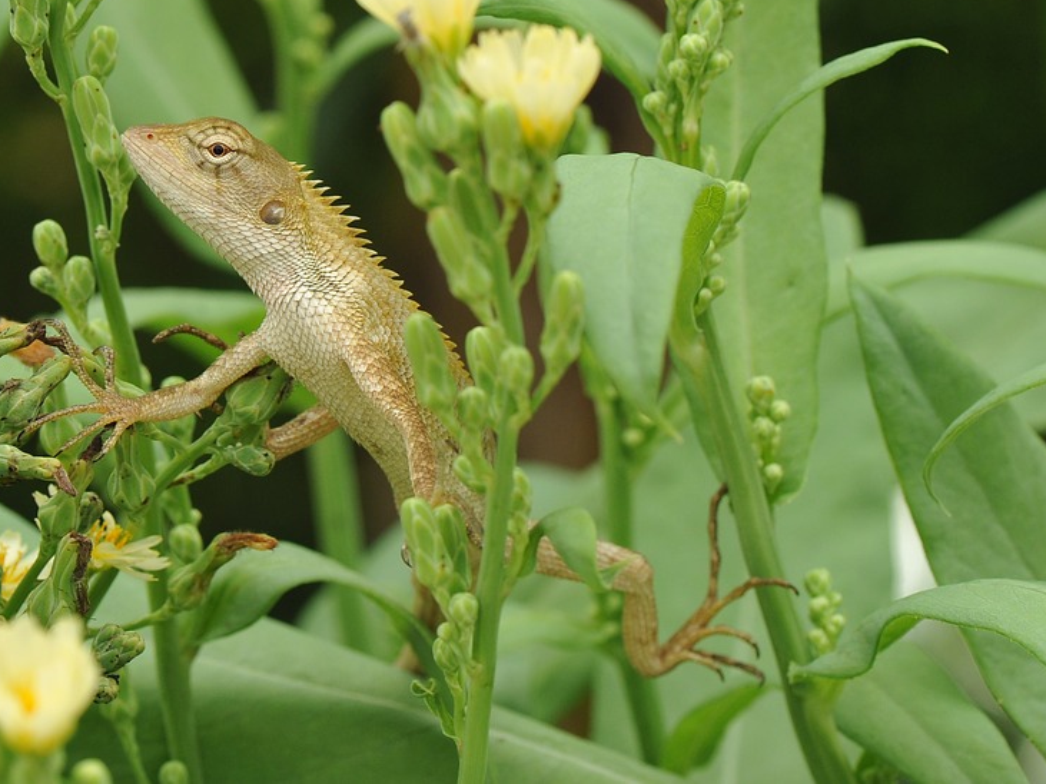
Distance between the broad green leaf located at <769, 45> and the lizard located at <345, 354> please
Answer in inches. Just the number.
3.4
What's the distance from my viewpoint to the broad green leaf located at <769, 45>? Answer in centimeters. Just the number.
43.4
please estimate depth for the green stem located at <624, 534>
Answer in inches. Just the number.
17.8
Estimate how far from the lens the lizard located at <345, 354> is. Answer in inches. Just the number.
16.9
